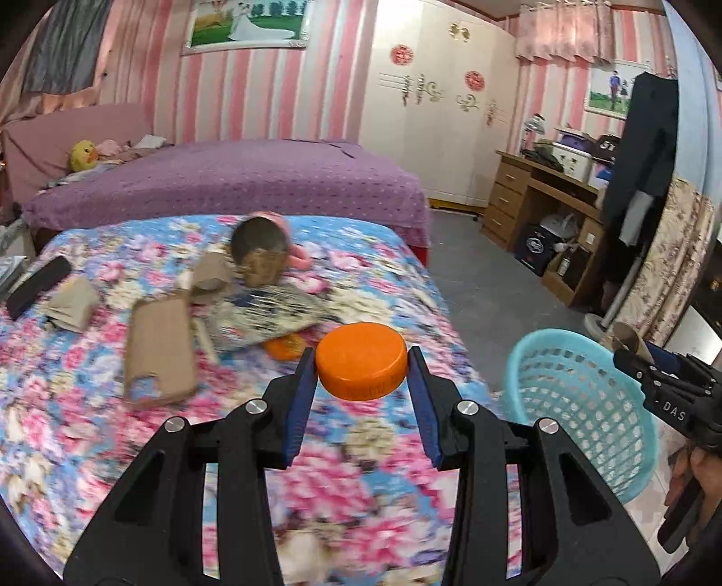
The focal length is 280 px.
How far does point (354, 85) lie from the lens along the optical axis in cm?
234.0

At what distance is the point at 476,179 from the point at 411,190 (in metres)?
1.931

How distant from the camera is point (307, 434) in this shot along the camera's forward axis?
6.87 inches

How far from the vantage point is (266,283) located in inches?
11.91

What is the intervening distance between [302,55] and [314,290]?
9.656 ft

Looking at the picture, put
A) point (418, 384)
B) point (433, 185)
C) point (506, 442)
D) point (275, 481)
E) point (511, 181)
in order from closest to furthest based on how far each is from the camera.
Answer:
point (506, 442) < point (418, 384) < point (275, 481) < point (511, 181) < point (433, 185)

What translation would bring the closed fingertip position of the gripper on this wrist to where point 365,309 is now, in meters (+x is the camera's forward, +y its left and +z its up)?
(0.163, -0.005, 0.011)

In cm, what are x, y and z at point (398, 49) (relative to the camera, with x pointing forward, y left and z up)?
(172.0, -32.0, 202.4)

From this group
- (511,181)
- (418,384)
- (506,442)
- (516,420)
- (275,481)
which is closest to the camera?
(506,442)

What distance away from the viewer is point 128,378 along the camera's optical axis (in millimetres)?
170

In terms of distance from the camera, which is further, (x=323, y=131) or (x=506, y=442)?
(x=323, y=131)

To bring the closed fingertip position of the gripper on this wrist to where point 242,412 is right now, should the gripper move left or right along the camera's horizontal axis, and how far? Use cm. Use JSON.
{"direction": "left", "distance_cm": 3.4}

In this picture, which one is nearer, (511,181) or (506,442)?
(506,442)

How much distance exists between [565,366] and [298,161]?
1.204 metres

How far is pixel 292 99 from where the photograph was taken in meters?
2.301

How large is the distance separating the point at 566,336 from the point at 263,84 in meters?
3.052

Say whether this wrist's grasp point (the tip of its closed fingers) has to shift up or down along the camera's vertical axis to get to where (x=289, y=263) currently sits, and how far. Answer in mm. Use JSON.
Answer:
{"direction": "up", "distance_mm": 64}

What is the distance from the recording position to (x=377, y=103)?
1.983 metres

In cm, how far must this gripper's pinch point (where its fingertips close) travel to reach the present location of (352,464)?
9.1

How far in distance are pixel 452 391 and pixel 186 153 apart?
79.96 inches

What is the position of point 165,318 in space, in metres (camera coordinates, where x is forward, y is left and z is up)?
(0.241, 0.205, -0.033)

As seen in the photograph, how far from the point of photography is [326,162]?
1134 millimetres

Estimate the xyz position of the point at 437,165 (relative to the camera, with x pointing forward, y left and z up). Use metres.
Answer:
(2.404, -0.733, 1.152)

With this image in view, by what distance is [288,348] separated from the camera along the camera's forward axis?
22.7 cm

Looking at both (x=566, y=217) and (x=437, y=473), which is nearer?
(x=437, y=473)

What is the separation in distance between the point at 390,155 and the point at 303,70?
4.318ft

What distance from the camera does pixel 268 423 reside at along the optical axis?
7.0 centimetres
